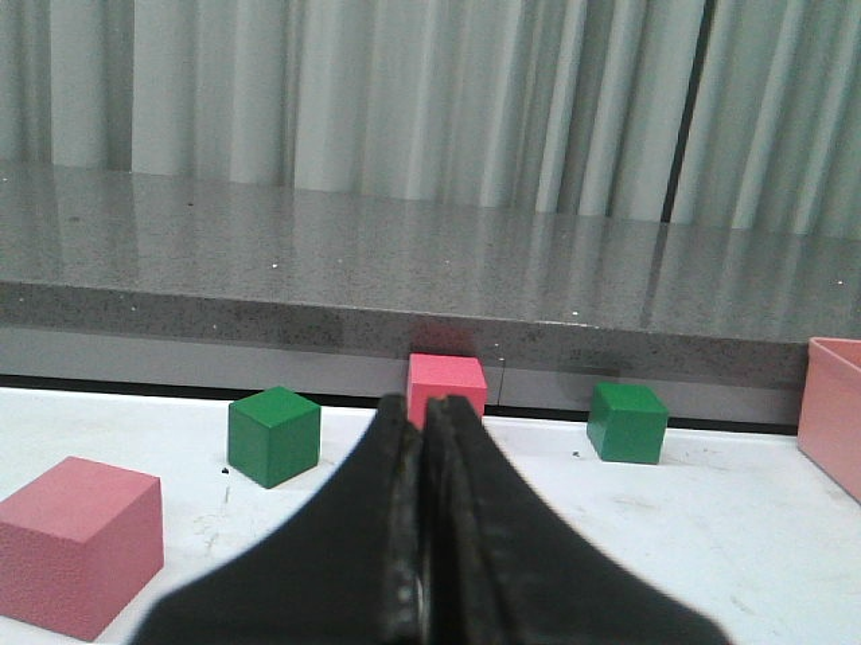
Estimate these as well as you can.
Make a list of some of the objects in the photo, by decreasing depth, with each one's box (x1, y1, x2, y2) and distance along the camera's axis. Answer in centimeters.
1. pink box: [798, 337, 861, 501], 54.9 cm
2. green block: [587, 383, 669, 464], 53.4 cm
3. pink block: [406, 353, 487, 429], 52.6 cm
4. green block: [227, 387, 320, 488], 45.3 cm
5. pink block: [0, 457, 164, 641], 31.1 cm

